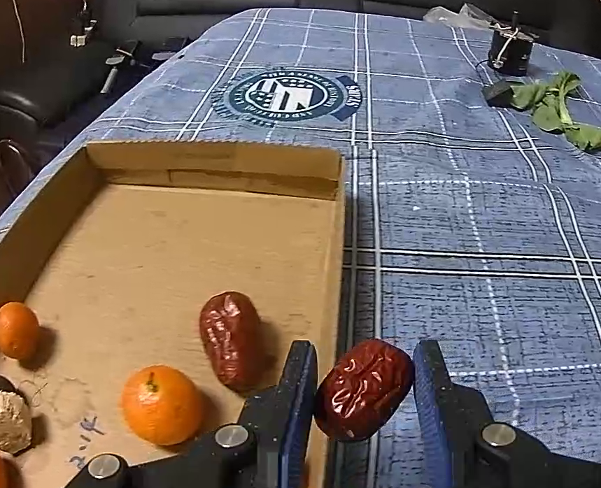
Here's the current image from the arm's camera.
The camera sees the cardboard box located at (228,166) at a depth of twenty-nine centimetres.
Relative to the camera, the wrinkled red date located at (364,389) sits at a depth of eleven centimetres.
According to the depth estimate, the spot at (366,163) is thirty-three centimetres from the camera.
